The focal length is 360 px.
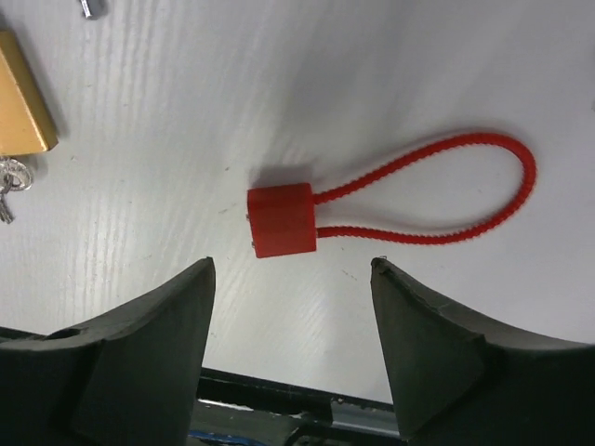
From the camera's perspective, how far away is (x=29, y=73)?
0.461 feet

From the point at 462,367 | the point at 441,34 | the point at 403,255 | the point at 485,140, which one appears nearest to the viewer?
the point at 462,367

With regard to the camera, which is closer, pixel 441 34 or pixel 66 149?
pixel 441 34

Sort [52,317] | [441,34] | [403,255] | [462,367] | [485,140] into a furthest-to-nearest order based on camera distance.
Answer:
[52,317] > [403,255] > [485,140] > [441,34] > [462,367]

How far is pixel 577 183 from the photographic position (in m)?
0.181

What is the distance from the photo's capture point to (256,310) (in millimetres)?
236

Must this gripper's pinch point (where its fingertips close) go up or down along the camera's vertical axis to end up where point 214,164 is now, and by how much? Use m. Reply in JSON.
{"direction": "up", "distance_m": 0.045}

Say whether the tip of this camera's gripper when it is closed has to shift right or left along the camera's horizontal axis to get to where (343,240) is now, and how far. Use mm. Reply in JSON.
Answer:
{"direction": "right", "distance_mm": 27}

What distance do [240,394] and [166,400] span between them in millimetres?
234

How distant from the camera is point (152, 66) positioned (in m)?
0.143

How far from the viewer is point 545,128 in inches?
6.41

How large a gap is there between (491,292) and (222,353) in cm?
19.0

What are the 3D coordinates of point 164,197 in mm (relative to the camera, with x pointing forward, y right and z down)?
(181, -67, -13)

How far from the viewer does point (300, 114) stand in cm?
15.7

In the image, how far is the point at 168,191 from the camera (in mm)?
179

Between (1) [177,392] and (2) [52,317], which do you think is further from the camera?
(2) [52,317]

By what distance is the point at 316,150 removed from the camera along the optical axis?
16.7 cm

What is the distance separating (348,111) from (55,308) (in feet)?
0.717

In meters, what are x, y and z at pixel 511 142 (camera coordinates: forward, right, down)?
(0.164, 0.098, -0.037)

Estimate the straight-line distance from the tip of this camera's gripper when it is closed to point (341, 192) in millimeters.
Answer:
48

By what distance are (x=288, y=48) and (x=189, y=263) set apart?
12.8cm

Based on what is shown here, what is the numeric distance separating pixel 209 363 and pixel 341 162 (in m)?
0.190

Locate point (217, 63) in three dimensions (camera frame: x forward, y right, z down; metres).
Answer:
(0.143, -0.032, -0.064)

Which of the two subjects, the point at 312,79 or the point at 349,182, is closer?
the point at 312,79

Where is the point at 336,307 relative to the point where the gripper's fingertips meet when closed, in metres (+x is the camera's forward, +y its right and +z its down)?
(0.087, 0.027, 0.037)

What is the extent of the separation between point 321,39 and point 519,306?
0.214 meters

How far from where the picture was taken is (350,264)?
8.37 inches
